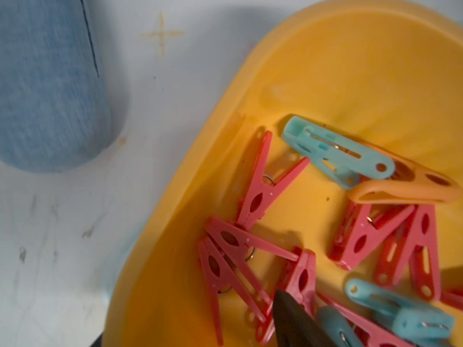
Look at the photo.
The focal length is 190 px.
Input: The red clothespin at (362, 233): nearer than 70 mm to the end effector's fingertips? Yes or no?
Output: no
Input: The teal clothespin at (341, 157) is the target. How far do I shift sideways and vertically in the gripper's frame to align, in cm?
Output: You'd move 7.7 cm right and 5.0 cm up.
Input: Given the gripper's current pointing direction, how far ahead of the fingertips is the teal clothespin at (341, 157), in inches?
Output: 1.8 in from the fingertips.
